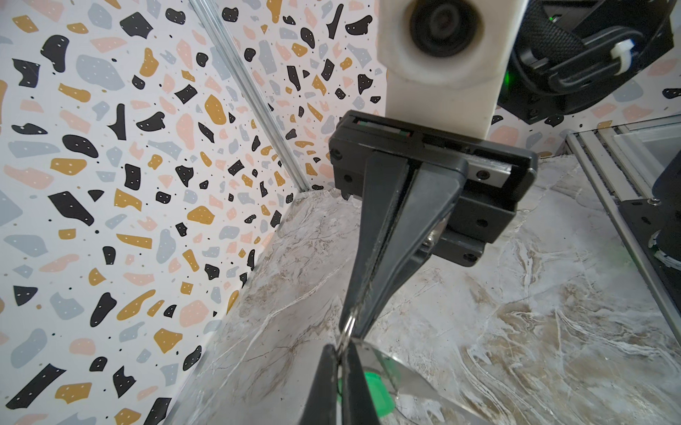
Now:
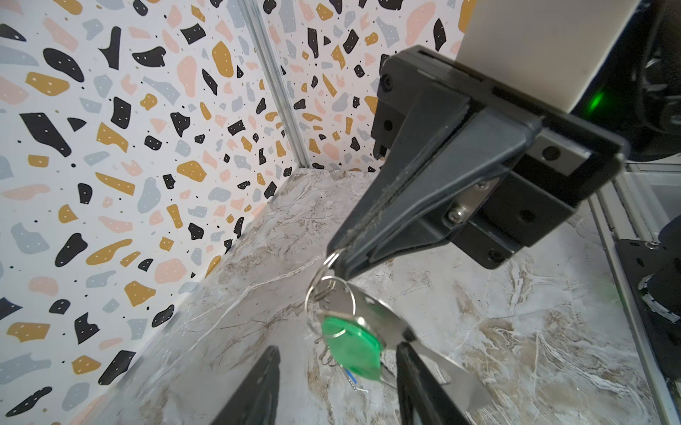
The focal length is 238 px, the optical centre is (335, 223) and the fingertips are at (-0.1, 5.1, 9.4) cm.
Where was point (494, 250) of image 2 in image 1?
[467, 253]
